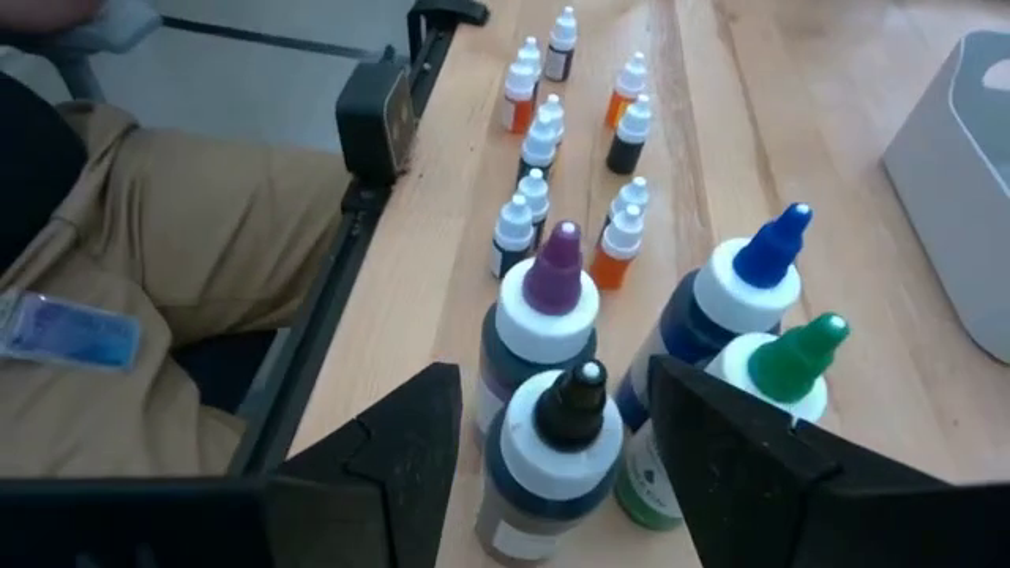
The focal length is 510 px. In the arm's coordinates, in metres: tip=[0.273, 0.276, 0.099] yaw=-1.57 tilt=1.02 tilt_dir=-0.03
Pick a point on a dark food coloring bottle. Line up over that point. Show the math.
Dark food coloring bottle: pixel (553, 452)
Where the gripper would land: (523, 511)
Offset right in the picture ≈ -0.001 m
Offset up in the picture ≈ -0.014 m, after correcting for the viewing angle (in raw pixels, the point is above the landing spot)
Picture right, in the arm's axes = (cos(yaw), sin(yaw)) = (cos(-1.57), sin(-1.57)) = (0.001, -1.000)
Picture up, in the arm's axes = (-sin(yaw), cos(yaw)) = (1.000, 0.001)
Move = offset right * picture right + offset up * picture up = -0.001 * (0.001, -1.000) + (-0.014) * (1.000, 0.001) = (-0.014, 0.001) m
New position = tip + move = (0.273, 0.276) + (-0.014, 0.001) = (0.259, 0.277) m
Length of the move = sqrt((-0.014)^2 + 0.001^2) = 0.014 m
Already lined up (within 0.02 m)? 0.014 < 0.02, so yes
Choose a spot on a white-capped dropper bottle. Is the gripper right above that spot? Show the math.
White-capped dropper bottle: pixel (513, 227)
Where the gripper would land: (523, 511)
Offset right in the picture ≈ -0.005 m
Offset up in the picture ≈ 0.114 m
Picture right, in the arm's axes = (cos(yaw), sin(yaw)) = (cos(-1.57), sin(-1.57)) = (0.001, -1.000)
Picture up, in the arm's axes = (-sin(yaw), cos(yaw)) = (1.000, 0.001)
Move = offset right * picture right + offset up * picture up = -0.005 * (0.001, -1.000) + 0.114 * (1.000, 0.001) = (0.114, 0.005) m
New position = tip + move = (0.273, 0.276) + (0.114, 0.005) = (0.387, 0.281) m
Length of the move = sqrt(0.114^2 + 0.005^2) = 0.114 m
Lined up (within 0.02 m)? 0.114 >= 0.02, so no
